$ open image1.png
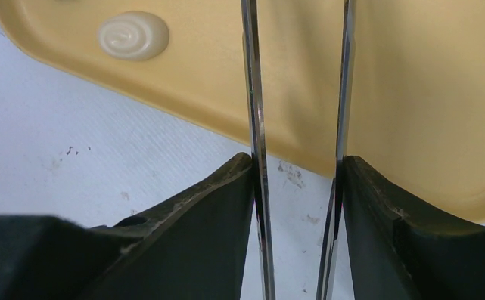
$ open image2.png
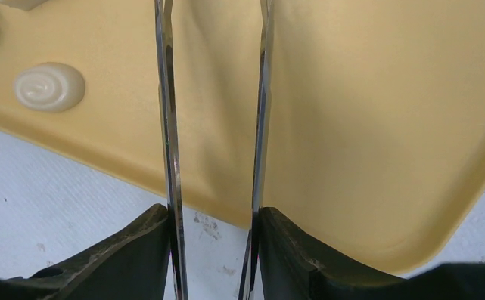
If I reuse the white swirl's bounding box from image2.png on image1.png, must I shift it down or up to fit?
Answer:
up
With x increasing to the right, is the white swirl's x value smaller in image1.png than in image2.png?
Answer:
no
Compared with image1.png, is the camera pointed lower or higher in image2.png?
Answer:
higher
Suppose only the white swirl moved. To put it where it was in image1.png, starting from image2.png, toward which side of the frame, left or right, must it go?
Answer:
right
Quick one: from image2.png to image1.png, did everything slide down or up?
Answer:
up
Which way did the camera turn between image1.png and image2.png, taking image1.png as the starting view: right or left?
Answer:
right
